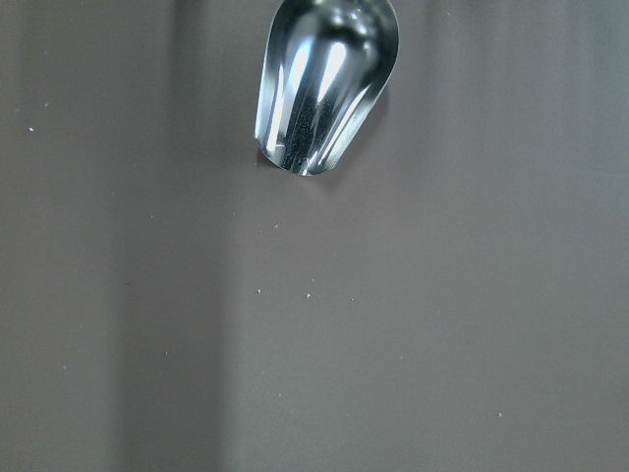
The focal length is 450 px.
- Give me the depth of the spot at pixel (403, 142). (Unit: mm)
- Depth: 376 mm.
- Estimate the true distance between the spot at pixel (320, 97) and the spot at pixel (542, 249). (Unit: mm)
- Roughly 222 mm in a straight line.
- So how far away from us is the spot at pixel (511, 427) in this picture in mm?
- It's about 382 mm away.
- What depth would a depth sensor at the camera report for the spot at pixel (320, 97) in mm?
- 350 mm.
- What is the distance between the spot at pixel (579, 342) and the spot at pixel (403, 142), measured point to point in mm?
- Close to 225 mm.
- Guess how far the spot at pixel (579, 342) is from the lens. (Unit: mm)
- The depth is 383 mm.
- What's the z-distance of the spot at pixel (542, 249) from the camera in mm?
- Maybe 381 mm.
